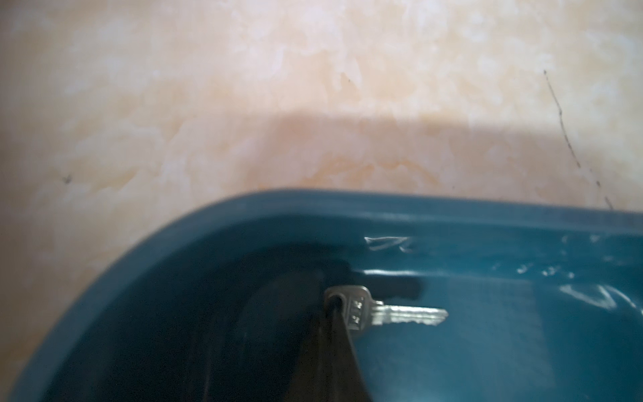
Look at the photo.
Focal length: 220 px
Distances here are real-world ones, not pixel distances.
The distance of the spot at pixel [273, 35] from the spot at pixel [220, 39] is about 1.2 in.
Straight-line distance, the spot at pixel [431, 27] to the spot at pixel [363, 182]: 4.6 in.
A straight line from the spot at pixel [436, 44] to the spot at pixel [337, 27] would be 2.6 in long.
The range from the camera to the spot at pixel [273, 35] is 5.5 in.
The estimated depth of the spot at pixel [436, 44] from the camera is 6.0 in.
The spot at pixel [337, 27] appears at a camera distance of 5.8 in.
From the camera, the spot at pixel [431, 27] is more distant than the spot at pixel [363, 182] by 1.2 in.
